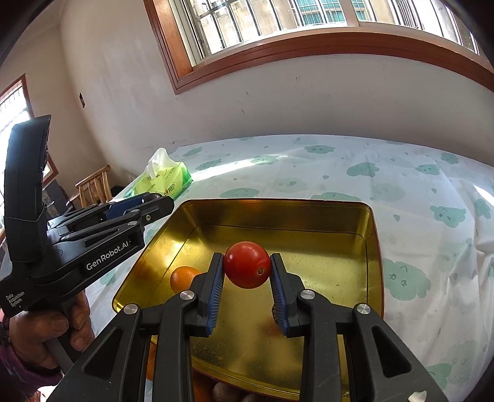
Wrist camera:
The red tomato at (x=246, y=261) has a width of 3 cm.
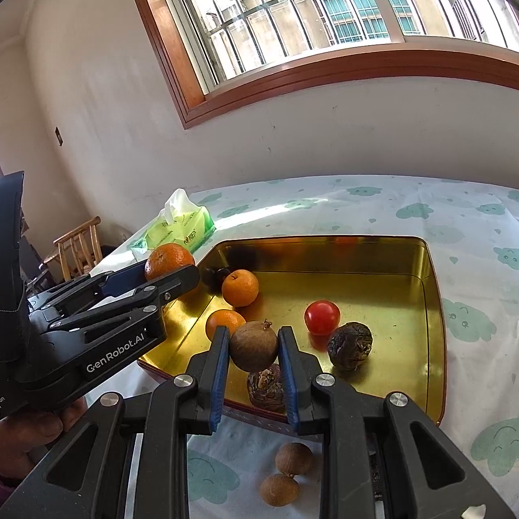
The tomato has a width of 3 cm.
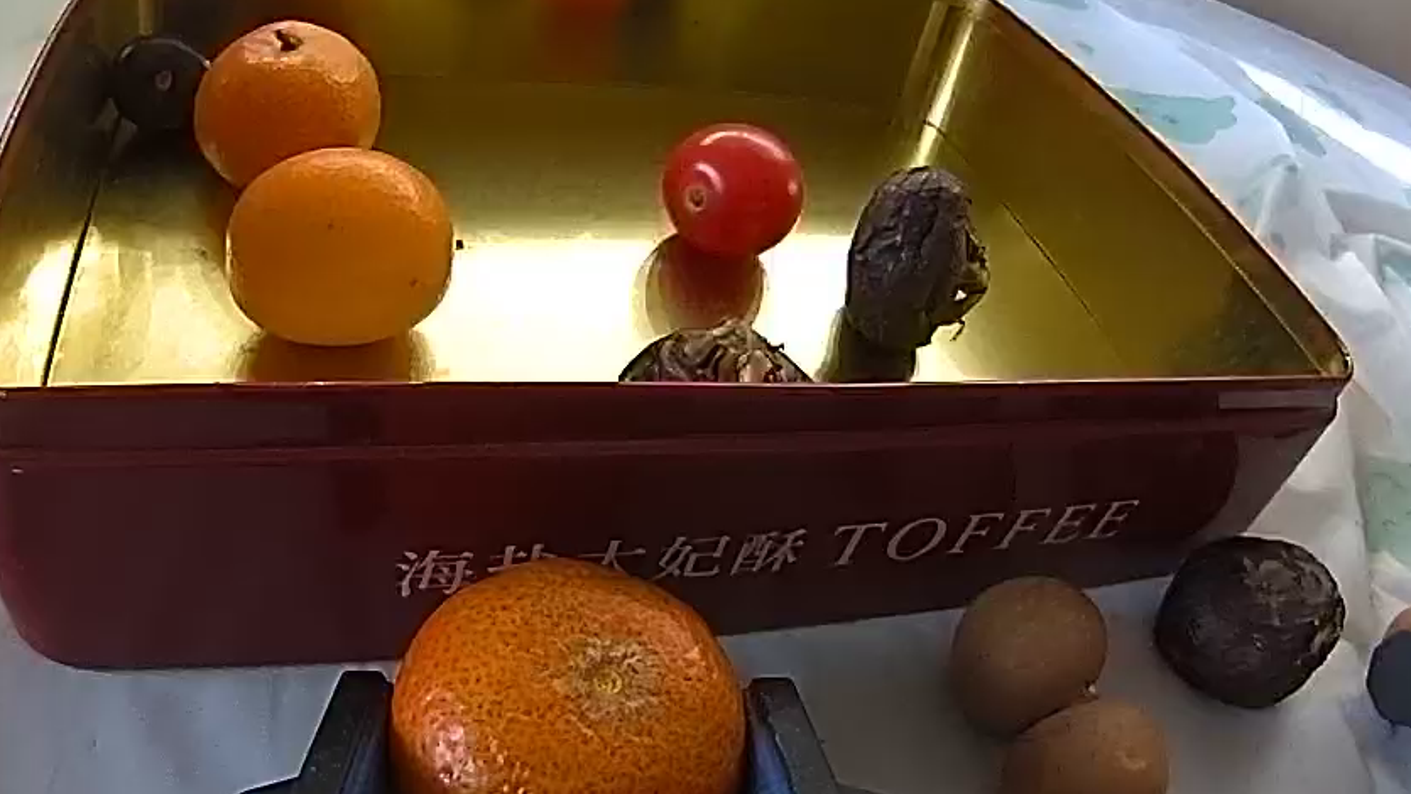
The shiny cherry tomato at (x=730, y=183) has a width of 3 cm.
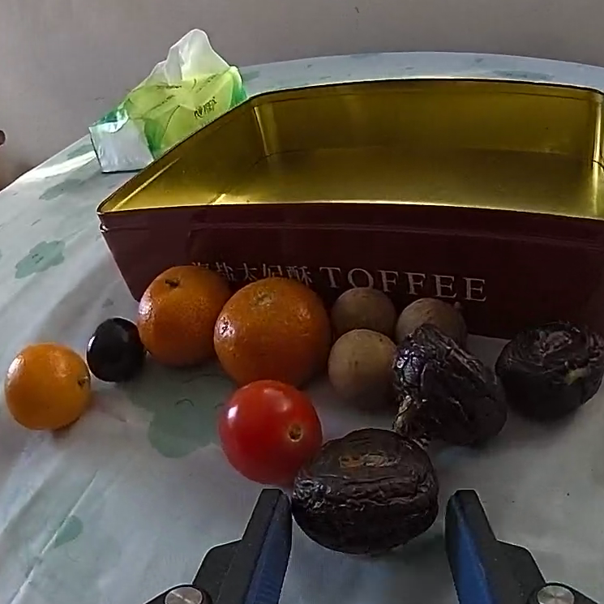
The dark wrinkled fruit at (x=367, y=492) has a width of 4 cm.
